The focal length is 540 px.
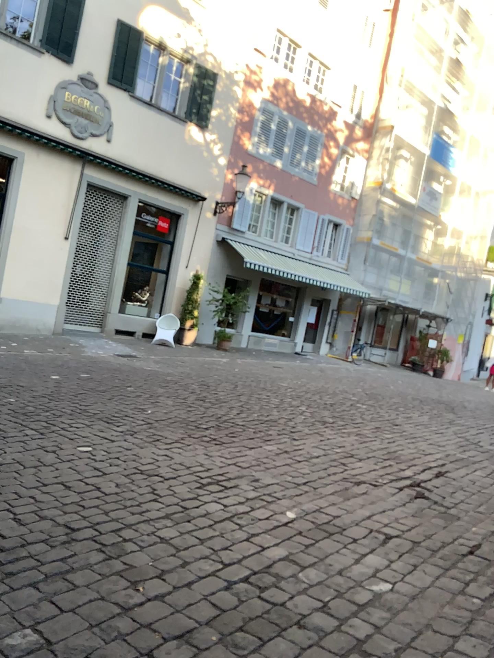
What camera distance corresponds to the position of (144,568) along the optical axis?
8.22ft

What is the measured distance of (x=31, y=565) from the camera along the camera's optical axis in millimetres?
2422

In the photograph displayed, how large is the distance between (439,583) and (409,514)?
995mm

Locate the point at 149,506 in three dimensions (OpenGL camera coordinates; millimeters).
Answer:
(-590, -1125, -3289)

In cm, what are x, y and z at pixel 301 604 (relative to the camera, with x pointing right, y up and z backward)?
(24, -122, -233)

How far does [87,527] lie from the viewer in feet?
9.51

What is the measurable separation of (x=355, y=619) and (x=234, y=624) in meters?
0.52

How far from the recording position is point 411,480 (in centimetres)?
446

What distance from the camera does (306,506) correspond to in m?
3.56

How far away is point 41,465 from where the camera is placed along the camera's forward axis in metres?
3.86

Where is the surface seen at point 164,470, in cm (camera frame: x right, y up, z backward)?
(-61, -111, -404)

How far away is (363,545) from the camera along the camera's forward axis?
9.90 ft

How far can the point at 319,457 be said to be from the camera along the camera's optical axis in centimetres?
487

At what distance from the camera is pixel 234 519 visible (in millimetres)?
3221
